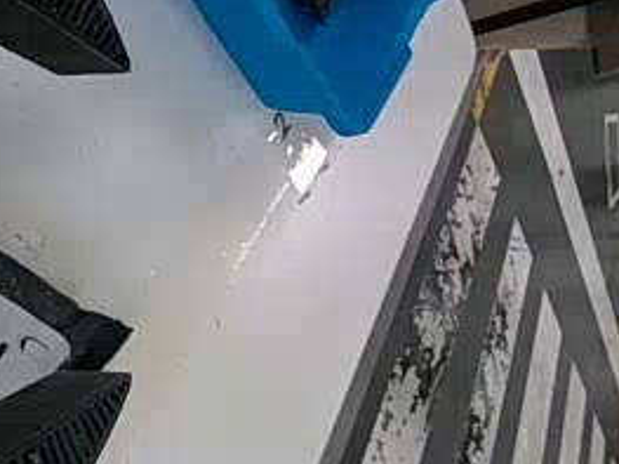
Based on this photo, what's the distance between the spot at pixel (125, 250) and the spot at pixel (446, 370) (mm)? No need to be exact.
2188
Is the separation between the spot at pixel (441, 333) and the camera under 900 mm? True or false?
false
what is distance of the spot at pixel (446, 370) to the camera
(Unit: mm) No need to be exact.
2261
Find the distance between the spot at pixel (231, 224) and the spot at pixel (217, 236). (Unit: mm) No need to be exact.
15
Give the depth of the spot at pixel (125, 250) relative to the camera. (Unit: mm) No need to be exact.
278
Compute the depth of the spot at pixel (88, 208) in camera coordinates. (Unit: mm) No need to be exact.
263
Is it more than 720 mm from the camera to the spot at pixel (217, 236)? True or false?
false
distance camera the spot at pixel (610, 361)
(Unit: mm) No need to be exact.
5215
